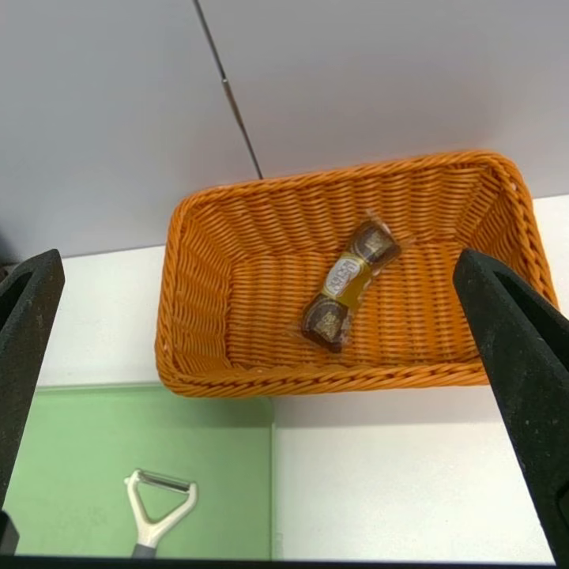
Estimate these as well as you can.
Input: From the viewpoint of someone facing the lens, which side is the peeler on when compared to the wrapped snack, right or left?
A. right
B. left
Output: A. right
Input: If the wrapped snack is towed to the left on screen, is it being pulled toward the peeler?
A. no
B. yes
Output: B. yes
